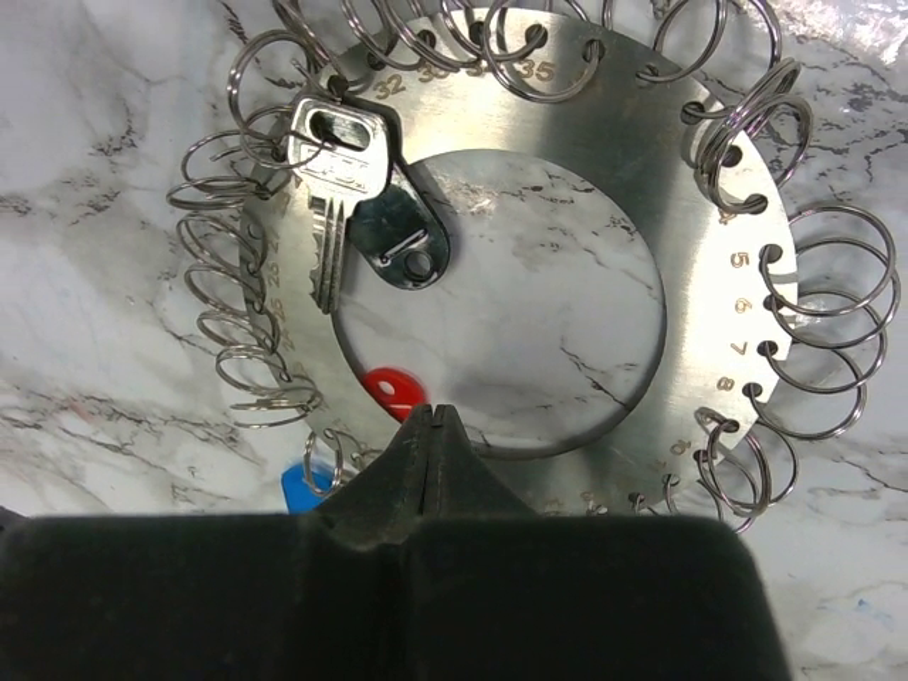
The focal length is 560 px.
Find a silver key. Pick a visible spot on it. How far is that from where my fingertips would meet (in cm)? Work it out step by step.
Where the fingertips would meet: pixel (434, 417), depth: about 14.9 cm
Silver key: pixel (345, 173), depth: about 13.0 cm
Ahead = object depth - fingertip depth = 13.0 - 14.9 = -1.9 cm
Right of the fingertips: about -2.0 cm
Down from the fingertips: about -5.9 cm
Straight-line distance = sqrt(ahead^2 + right^2 + down^2) = sqrt((-1.9)^2 + (-2.0)^2 + (-5.9)^2) = 6.5 cm
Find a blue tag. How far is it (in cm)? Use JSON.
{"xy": [291, 481], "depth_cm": 19.3}
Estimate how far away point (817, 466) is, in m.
0.14
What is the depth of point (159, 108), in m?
0.14
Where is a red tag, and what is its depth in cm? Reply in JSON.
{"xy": [395, 389], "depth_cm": 16.2}
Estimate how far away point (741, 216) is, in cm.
11.6
